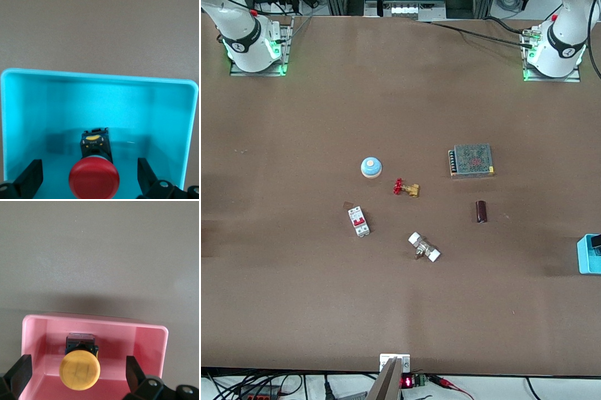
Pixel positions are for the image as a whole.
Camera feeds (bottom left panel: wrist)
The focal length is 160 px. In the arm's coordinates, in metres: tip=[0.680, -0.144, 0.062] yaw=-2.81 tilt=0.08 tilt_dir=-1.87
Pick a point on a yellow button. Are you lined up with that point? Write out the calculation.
Yellow button: at (79, 369)
Going straight down, the gripper lands at: (80, 359)
Offset right in the image ~ -0.001 m
Offset up in the image ~ -0.002 m
Image right, in the arm's axes = (cos(yaw), sin(yaw)) = (cos(-2.81), sin(-2.81)) = (-0.946, -0.326)
Image up, in the arm's axes = (-sin(yaw), cos(yaw)) = (0.326, -0.946)
Move = offset right * image right + offset up * image up = -0.001 * (-0.946, -0.326) + (-0.002) * (0.326, -0.946) = (0.000, 0.002) m
Target = tip + move = (0.680, -0.144) + (0.000, 0.002) = (0.680, -0.142) m
Distance to move = sqrt(0.000**2 + 0.002**2) = 0.002 m
Lined up (within 0.02 m)? 0.002 < 0.02, so yes
